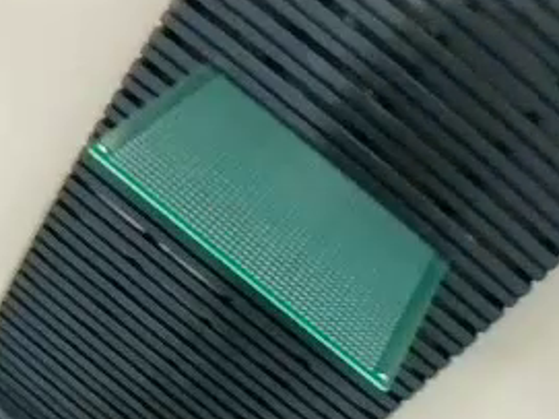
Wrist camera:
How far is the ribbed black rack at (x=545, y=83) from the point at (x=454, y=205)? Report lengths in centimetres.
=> 5.9
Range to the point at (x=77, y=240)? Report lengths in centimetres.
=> 33.4
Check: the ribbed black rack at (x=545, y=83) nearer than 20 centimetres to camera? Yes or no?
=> No
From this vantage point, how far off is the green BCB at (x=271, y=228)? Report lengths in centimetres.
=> 24.8
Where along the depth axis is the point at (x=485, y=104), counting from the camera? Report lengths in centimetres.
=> 25.9
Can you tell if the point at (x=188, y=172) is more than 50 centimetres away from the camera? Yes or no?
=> No
